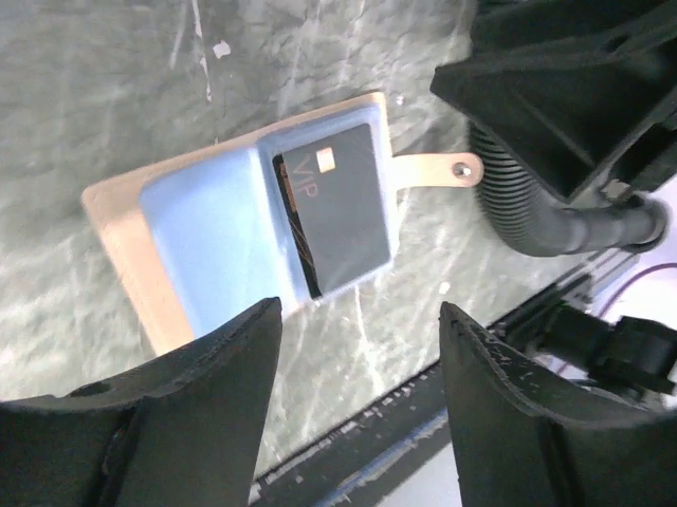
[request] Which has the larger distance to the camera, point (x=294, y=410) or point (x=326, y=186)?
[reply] Point (x=294, y=410)
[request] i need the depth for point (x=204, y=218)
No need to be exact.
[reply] 20 centimeters
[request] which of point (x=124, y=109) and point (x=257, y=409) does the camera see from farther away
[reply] Point (x=124, y=109)
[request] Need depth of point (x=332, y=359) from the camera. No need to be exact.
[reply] 31 centimeters
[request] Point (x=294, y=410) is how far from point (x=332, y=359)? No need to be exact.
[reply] 4 centimeters
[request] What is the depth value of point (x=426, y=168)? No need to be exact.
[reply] 30 centimeters
